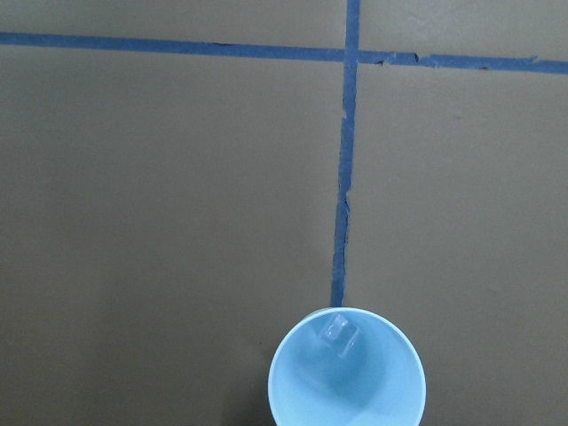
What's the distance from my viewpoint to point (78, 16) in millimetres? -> 311 millimetres
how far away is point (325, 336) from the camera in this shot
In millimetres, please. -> 278 millimetres
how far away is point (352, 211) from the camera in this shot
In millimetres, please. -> 292 millimetres
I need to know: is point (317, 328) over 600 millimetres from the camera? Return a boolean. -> false
